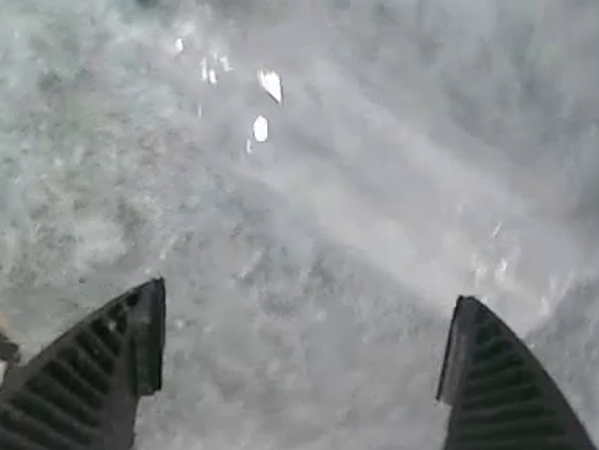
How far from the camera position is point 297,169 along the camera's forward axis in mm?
205

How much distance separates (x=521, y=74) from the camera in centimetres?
19.4

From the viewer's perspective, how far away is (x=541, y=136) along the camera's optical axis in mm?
203

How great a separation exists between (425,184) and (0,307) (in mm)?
142

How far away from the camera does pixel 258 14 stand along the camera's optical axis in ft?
0.600

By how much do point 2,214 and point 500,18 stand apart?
153 millimetres

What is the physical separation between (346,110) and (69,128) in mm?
79

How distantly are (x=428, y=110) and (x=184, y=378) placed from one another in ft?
0.400

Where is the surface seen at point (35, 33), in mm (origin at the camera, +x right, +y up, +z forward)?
(-70, 51, 182)

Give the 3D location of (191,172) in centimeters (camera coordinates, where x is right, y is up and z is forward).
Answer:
(-3.2, 1.5, 20.5)

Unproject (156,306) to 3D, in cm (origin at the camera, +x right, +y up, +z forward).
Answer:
(-2.6, -1.5, 12.6)

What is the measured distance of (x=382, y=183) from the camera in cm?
20.9

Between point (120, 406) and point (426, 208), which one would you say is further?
point (426, 208)

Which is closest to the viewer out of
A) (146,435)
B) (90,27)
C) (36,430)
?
(36,430)

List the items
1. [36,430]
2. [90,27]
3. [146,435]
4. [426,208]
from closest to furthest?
[36,430], [90,27], [426,208], [146,435]

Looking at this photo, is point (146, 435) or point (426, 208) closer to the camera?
point (426, 208)

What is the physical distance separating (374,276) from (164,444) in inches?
4.07

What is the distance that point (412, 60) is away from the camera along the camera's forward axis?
19.1 cm

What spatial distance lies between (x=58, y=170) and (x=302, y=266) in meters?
0.079

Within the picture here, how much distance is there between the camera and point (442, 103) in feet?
0.647

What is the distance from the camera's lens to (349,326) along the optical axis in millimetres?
234

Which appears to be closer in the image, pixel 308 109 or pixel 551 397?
pixel 551 397

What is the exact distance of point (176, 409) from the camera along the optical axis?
0.823 ft
